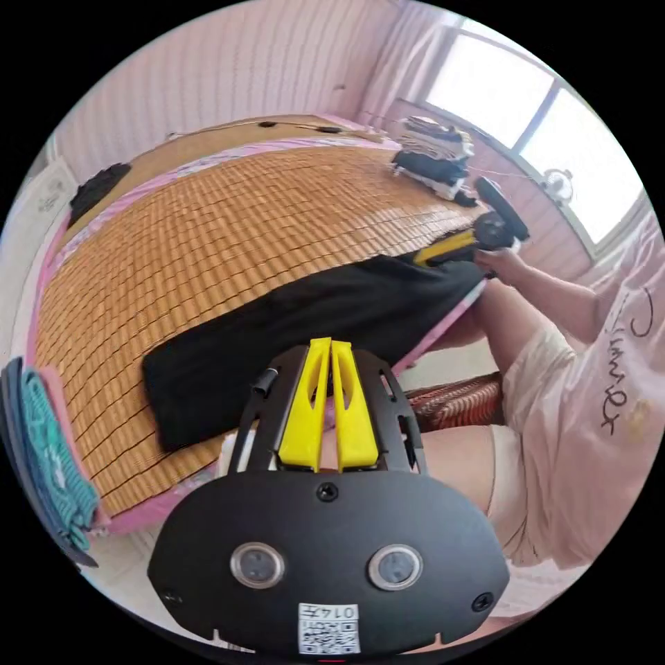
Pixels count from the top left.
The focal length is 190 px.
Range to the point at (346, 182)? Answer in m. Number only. 0.558
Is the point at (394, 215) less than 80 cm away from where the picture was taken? Yes
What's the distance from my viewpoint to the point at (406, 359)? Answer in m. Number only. 0.371
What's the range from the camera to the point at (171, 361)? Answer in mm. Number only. 255
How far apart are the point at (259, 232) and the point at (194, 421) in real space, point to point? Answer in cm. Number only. 41.1
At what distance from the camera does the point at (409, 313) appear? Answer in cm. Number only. 37.7
